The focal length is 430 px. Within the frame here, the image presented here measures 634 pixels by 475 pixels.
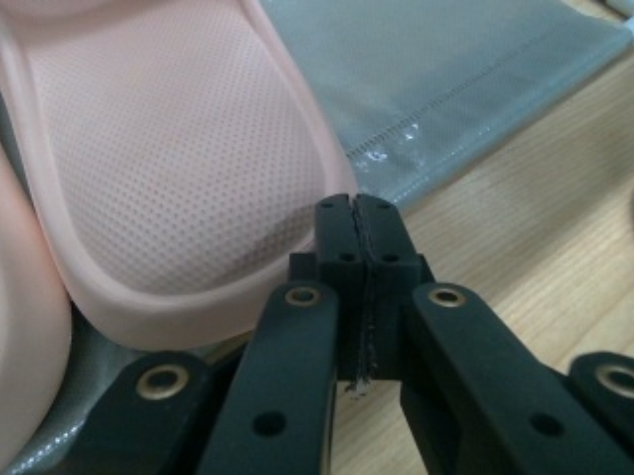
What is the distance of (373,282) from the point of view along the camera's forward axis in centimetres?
8.1

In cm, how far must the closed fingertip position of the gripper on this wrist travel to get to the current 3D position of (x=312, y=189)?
1.3

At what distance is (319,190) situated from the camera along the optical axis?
0.366 ft

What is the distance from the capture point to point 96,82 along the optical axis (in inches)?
5.24

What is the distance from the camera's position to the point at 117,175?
11.6cm

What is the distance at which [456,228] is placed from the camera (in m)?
0.149

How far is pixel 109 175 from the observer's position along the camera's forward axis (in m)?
0.116

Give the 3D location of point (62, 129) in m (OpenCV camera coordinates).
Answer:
(-0.073, -0.031, 0.124)

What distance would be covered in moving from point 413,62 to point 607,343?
0.424ft

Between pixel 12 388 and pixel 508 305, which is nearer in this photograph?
pixel 12 388

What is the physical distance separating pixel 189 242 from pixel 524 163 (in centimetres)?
12.7

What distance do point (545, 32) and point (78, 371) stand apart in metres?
0.226

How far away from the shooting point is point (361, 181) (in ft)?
0.504

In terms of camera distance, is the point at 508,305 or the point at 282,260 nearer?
the point at 282,260

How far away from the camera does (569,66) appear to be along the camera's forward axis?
180mm

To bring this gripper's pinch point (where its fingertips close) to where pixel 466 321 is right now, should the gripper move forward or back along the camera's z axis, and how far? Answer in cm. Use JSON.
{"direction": "back", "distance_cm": 3.9}

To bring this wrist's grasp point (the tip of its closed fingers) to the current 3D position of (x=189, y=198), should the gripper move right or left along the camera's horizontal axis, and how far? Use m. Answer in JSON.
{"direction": "left", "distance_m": 0.040}

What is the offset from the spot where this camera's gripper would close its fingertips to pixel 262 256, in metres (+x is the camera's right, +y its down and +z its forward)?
(-0.020, 0.009, 0.003)

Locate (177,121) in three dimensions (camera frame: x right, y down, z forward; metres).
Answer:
(-0.041, -0.034, 0.126)

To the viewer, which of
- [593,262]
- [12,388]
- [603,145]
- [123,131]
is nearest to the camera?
[12,388]

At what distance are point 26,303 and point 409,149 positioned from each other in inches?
5.07

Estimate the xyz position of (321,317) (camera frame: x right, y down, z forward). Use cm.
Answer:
(0.1, 1.3, 7.1)

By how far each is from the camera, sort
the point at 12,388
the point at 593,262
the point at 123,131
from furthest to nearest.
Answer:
the point at 593,262
the point at 123,131
the point at 12,388

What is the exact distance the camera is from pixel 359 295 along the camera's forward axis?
8.1cm

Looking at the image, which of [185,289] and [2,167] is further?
[2,167]

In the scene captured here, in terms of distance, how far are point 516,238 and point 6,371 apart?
0.150m

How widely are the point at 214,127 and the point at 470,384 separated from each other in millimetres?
100
